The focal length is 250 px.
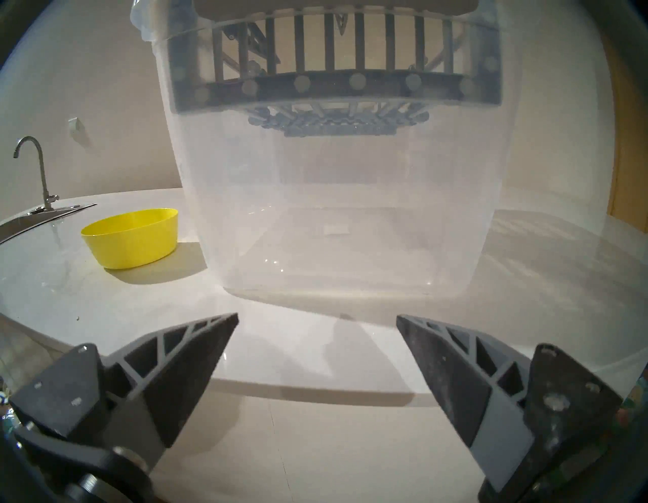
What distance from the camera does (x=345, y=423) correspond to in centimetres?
11.0

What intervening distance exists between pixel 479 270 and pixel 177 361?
273 millimetres

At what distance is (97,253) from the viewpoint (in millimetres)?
236

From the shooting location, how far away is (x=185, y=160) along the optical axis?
0.16 meters

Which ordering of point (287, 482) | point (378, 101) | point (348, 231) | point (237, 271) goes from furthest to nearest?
point (237, 271) → point (348, 231) → point (378, 101) → point (287, 482)

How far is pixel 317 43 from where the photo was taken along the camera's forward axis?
12.7 cm

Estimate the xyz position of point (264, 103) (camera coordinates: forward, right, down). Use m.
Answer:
(0.144, -0.034, -0.089)

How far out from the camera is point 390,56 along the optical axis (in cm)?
12.7

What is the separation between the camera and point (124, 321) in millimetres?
172

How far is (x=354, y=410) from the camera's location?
0.12 m

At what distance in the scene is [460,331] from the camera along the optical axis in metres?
0.08

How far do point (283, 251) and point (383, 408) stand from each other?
12.6 cm

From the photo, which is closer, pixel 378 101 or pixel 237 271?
pixel 378 101

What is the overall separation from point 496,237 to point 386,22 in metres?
0.33

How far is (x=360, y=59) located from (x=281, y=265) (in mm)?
152

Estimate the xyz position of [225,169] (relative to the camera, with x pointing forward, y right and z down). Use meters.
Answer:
(0.166, -0.066, -0.054)

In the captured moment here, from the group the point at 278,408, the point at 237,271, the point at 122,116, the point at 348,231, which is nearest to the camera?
the point at 278,408

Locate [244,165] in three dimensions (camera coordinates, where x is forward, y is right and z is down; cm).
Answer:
(16.3, -5.1, -5.6)

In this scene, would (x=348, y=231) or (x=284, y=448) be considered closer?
(x=284, y=448)

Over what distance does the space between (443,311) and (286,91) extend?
7.44 inches

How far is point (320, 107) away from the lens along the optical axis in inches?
5.63

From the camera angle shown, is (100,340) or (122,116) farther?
(122,116)

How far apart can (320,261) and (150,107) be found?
134.8cm
